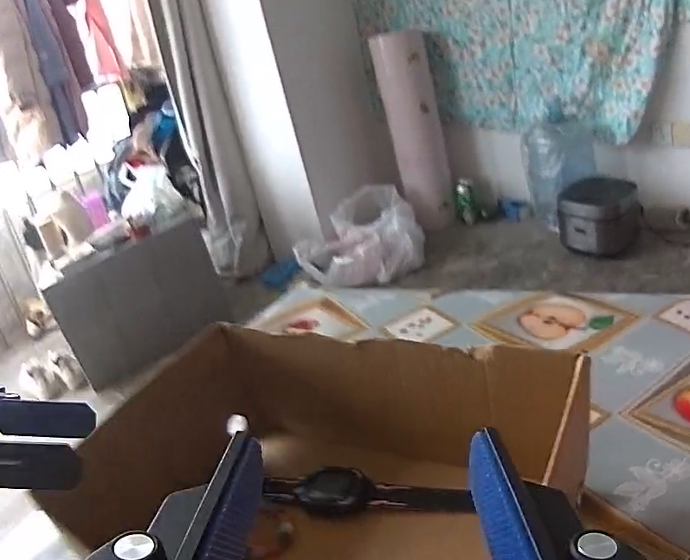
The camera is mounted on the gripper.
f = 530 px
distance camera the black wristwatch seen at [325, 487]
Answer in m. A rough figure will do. 0.4 m
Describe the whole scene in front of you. My gripper is over an open cardboard box with a black watch inside it. The box is on a surface covered with a fruit-patterned sheet. Behind it are a plastic bag, a tall pale roll, a rice cooker and a floral cloth hanging on the wall, with clothes and clutter on the left.
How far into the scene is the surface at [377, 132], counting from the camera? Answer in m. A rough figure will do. 2.1 m
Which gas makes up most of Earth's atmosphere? Nitrogen
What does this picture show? It shows a gripper reaching into a cardboard box that holds a black watch, in a cluttered room.
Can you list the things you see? I see an open cardboard box, a black watch, a rice cooker, a large clear water bottle, a green can, plastic bags, a pair of shoes and some hanging clothes.
